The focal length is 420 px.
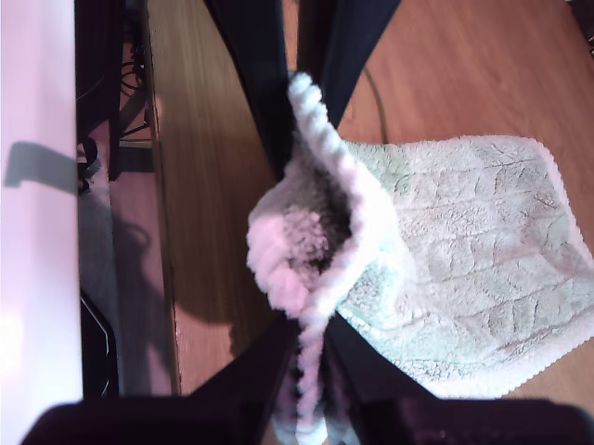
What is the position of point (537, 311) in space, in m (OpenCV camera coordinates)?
(0.137, 0.050, 0.247)

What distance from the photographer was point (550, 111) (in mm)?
372

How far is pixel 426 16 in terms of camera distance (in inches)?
13.83

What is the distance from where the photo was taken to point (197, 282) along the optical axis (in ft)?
0.584

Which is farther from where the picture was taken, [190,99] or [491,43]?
[491,43]

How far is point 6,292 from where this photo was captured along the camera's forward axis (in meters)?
0.148

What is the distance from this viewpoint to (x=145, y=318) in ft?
2.734

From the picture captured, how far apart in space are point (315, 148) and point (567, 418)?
0.080 m

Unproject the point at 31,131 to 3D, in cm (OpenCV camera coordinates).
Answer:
(-11.3, -3.9, 17.5)

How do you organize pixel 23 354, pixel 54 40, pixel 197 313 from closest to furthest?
pixel 23 354 < pixel 197 313 < pixel 54 40

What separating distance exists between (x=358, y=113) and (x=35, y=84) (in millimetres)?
173

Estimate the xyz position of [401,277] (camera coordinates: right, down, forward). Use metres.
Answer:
(0.048, 0.026, 0.207)

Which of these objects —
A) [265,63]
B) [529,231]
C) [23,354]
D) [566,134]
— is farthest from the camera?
[566,134]

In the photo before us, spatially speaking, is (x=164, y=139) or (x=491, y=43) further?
(x=491, y=43)

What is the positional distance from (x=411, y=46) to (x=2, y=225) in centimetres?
29.0

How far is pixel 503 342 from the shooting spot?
0.225m

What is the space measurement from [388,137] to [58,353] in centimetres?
21.0

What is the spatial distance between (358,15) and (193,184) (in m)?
0.118

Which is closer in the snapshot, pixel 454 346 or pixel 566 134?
pixel 454 346

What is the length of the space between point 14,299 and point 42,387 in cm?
3.2

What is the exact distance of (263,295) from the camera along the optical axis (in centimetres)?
18.8

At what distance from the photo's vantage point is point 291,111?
0.115m

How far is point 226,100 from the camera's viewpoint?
0.741 feet
